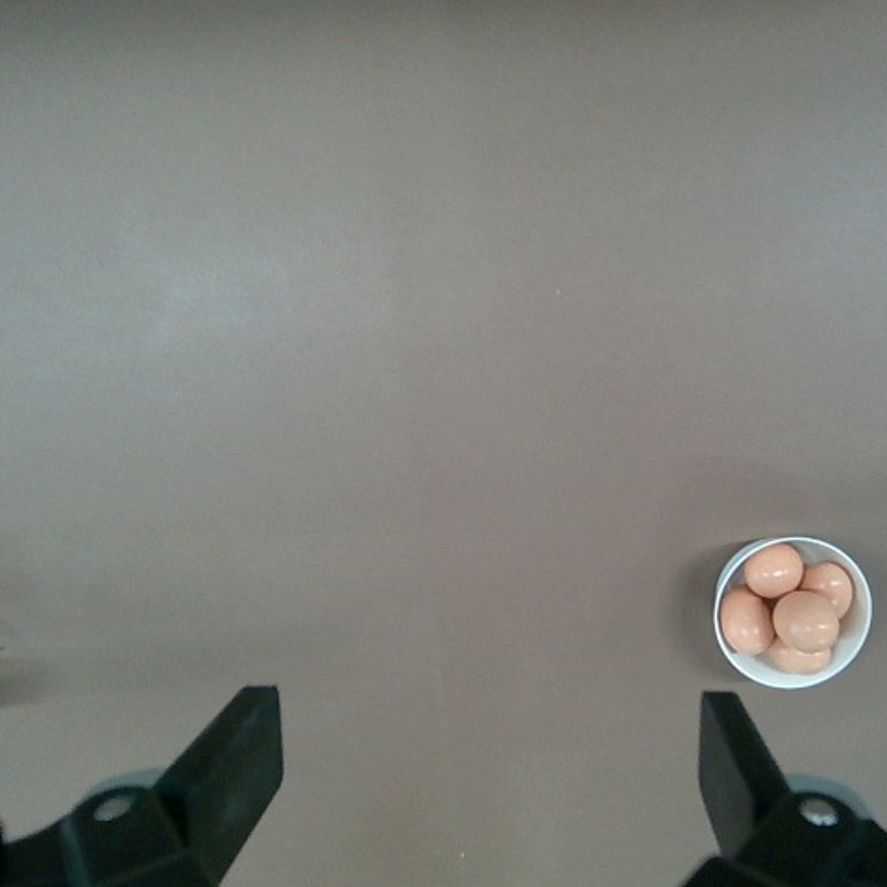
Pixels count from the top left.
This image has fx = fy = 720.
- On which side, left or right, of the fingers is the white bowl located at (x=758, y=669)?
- Right
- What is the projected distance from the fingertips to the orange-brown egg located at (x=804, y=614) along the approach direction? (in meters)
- Approx. 0.334 meters
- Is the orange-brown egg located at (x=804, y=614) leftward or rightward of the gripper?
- Right
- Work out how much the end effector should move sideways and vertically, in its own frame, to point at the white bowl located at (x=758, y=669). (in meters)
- 0.176 meters right / 0.152 meters down
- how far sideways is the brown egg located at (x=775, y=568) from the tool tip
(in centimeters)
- 18.4 centimeters right
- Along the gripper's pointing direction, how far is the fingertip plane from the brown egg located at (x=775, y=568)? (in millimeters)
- Approx. 353 millimeters
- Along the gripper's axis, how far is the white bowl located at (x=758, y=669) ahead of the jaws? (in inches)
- Approx. 14.1 inches
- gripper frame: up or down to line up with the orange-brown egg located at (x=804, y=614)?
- Down
